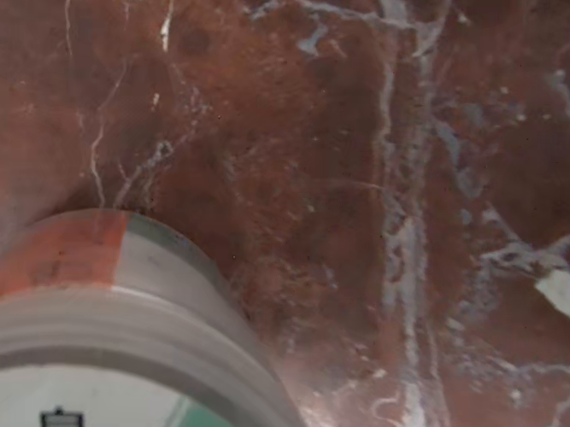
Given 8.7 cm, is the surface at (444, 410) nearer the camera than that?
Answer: No
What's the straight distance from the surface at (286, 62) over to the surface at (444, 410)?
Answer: Approximately 10.3 cm
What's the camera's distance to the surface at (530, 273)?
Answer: Approximately 19.6 cm
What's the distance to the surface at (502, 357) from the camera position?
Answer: Approximately 19.6 cm
